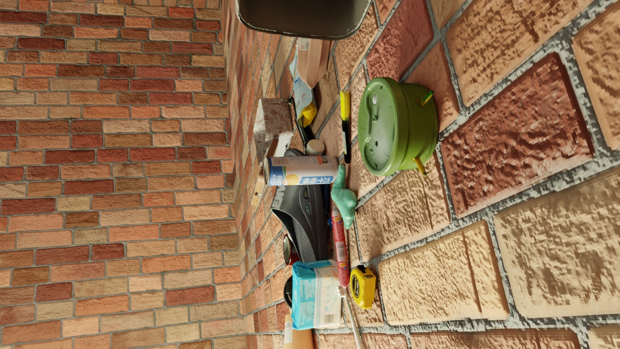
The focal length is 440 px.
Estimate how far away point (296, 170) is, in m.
0.80
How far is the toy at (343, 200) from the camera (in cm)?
76.8
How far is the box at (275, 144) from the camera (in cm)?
122.2
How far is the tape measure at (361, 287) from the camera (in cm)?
68.8
